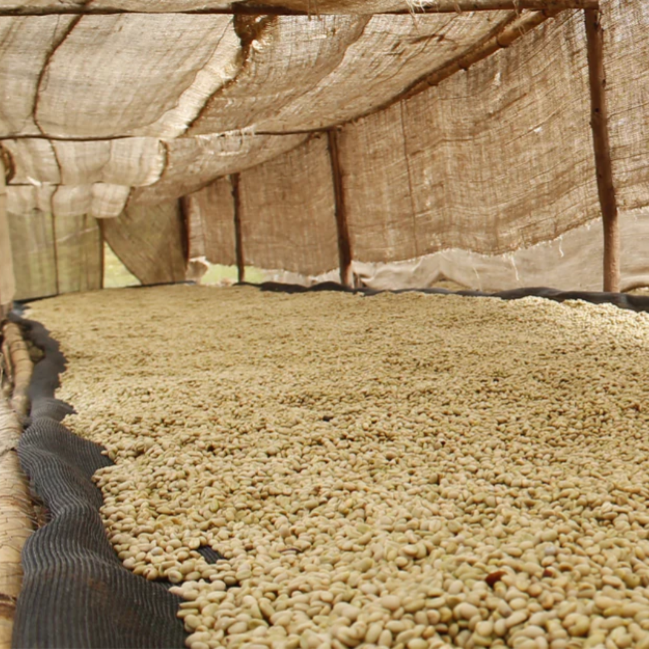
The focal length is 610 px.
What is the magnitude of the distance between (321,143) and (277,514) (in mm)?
4941

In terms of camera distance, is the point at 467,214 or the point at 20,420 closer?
the point at 20,420

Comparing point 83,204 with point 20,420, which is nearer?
point 20,420

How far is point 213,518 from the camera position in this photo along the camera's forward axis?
1401 millimetres

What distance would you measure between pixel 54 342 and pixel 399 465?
285cm

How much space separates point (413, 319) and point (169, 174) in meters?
3.68

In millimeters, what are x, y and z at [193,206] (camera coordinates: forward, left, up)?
(8914, 1914, 1725)

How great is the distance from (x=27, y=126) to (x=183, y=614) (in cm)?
367

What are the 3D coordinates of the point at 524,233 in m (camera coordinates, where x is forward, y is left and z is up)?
(3.82, -1.25, 0.57)

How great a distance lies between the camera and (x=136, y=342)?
355 cm

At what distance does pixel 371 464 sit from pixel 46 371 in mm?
1998

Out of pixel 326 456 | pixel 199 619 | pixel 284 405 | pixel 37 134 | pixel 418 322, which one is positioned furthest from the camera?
pixel 37 134

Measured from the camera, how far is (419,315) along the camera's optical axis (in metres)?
3.45

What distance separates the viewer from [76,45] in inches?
103

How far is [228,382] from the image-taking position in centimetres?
245

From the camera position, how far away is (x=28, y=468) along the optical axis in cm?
157

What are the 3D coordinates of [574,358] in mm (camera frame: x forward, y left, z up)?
(2350, -962, -129)

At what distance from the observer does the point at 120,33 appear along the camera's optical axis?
2.53m

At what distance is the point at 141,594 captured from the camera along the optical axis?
3.64 ft

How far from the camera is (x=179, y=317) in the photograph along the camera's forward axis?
4.47 meters

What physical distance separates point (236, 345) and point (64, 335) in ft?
4.93

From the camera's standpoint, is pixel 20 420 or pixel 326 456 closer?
pixel 326 456

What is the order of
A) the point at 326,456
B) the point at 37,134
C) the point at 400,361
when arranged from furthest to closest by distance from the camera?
the point at 37,134
the point at 400,361
the point at 326,456
